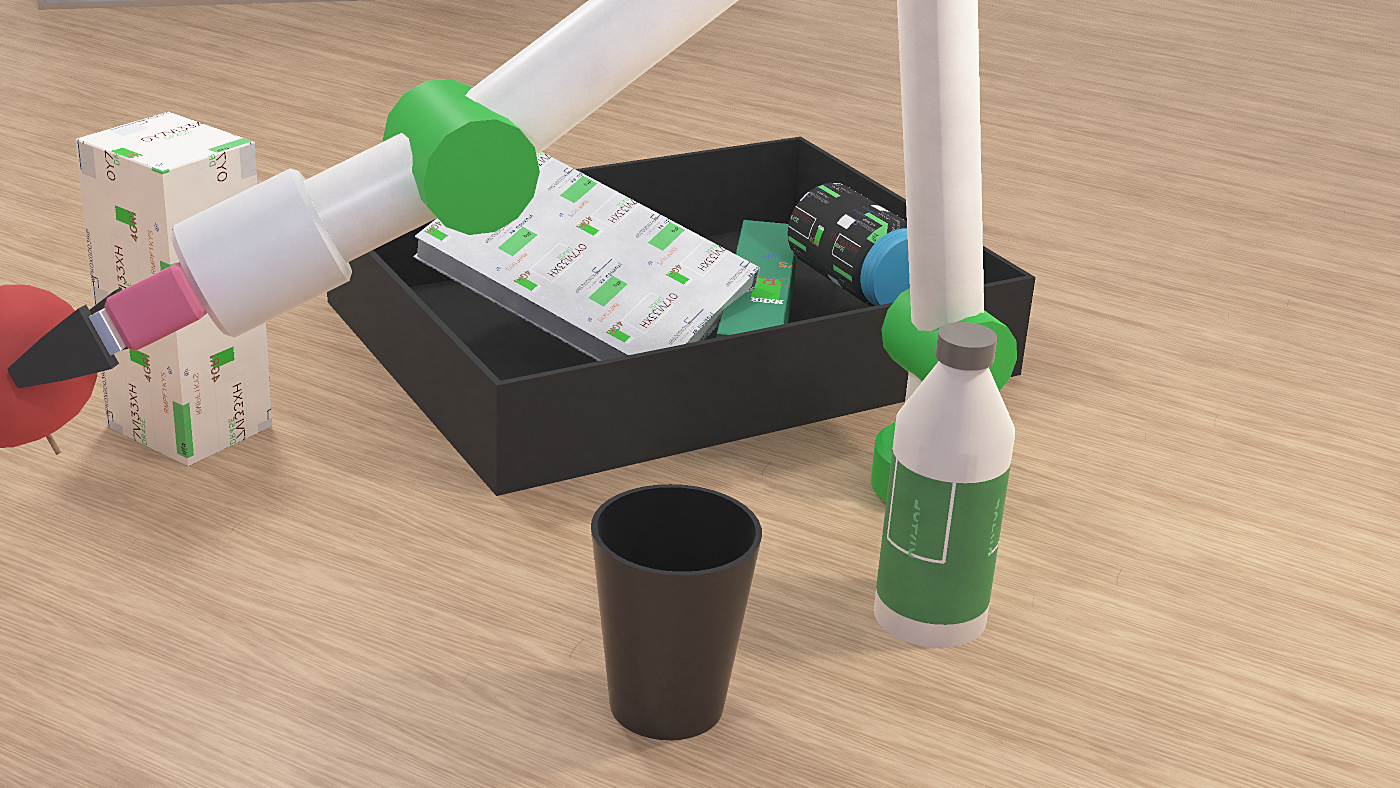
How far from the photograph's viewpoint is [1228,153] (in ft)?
5.654

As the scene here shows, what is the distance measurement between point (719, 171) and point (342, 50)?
0.583 m

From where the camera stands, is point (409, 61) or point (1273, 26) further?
point (1273, 26)

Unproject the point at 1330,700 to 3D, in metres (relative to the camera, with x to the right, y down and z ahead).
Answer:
(0.332, 0.161, 0.963)

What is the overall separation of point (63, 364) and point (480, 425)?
1.123 feet

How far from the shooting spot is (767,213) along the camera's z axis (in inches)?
58.61

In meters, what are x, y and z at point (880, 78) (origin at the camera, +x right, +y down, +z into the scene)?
(0.184, -0.322, 1.870)

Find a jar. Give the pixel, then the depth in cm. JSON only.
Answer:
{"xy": [851, 242], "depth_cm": 125.4}

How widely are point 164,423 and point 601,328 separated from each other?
0.278 m

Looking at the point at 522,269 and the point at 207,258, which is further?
the point at 522,269

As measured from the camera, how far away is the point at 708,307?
1218mm

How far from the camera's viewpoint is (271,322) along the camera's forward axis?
1.294 meters

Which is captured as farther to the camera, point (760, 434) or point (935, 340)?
point (760, 434)

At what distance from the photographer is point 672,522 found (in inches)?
36.28

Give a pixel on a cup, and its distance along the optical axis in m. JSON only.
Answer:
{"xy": [672, 612], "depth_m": 0.857}

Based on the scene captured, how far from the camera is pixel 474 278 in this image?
3.983 ft

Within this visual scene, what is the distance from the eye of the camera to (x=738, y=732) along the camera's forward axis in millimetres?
913

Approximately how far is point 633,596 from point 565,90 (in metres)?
0.238

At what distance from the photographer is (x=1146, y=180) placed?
164.6 cm
